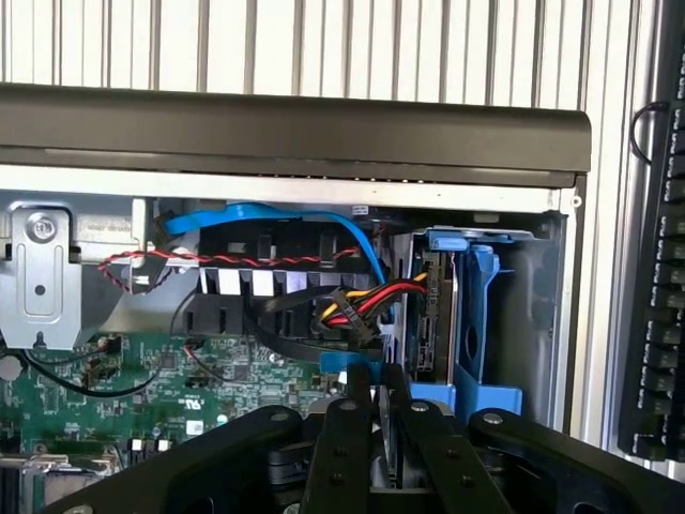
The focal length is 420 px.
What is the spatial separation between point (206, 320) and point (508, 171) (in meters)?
0.193

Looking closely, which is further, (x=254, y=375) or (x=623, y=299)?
(x=623, y=299)

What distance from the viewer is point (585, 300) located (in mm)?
370

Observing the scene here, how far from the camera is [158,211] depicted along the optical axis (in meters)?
0.218

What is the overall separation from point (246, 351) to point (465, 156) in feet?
0.780

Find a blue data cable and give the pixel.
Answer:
(267, 214)

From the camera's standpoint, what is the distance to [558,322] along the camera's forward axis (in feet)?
0.640

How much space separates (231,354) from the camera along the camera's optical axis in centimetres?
34.3

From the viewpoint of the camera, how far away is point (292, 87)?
1.172ft

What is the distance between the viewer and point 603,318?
372mm

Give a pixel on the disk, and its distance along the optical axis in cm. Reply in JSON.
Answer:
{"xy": [430, 311], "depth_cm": 20.1}

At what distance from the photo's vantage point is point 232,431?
3.73 inches

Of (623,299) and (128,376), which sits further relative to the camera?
(623,299)

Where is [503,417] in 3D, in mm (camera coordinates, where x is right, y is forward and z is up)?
(40, 104, -39)

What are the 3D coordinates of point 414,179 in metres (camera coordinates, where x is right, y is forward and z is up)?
(0.032, 0.186, 0.036)

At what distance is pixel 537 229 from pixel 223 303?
0.604ft

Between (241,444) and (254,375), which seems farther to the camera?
(254,375)

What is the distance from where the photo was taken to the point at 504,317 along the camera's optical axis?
0.806ft

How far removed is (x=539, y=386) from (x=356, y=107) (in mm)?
160
